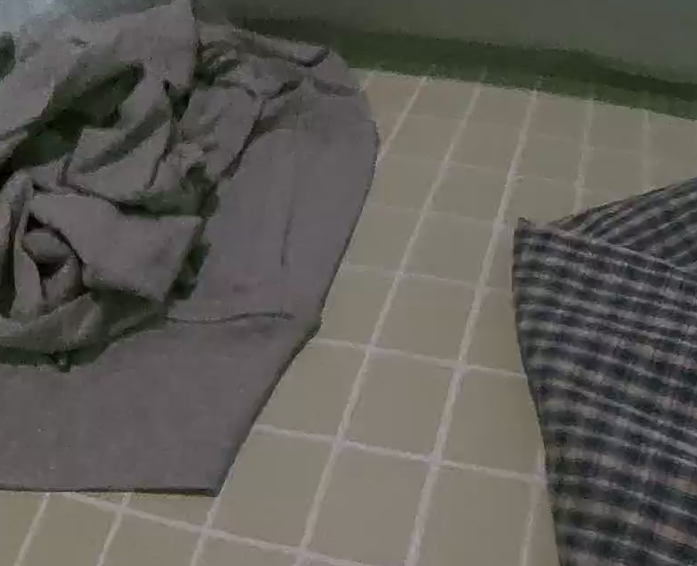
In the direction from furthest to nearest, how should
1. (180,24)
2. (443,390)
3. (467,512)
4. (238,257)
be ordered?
(180,24), (238,257), (443,390), (467,512)

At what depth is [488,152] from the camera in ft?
1.267

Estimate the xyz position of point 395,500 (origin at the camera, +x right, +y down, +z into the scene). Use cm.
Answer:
(1.6, 7.9, 23.2)

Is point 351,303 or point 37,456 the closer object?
point 37,456

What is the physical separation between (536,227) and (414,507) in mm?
153

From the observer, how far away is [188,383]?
274 mm

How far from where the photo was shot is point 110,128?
1.080 feet

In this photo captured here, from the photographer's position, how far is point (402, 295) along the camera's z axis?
30.6 centimetres

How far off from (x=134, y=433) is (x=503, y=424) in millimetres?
152

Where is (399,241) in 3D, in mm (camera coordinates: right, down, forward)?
(25, -21, 333)

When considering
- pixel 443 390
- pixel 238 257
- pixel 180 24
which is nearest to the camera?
pixel 443 390

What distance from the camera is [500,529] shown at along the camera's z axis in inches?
8.63

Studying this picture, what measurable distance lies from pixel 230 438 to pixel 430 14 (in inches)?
12.94

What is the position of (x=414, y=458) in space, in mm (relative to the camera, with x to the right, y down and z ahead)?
(25, 67, 244)

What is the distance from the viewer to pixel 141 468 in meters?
0.250

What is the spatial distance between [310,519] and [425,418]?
0.062 metres

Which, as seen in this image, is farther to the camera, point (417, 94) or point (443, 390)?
point (417, 94)

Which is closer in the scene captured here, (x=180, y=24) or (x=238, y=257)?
(x=238, y=257)

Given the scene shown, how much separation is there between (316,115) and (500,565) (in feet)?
0.960

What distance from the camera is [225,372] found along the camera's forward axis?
0.277 m

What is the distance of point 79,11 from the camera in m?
0.490

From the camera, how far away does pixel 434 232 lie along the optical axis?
1.106 feet

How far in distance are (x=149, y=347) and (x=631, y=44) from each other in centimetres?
35.6
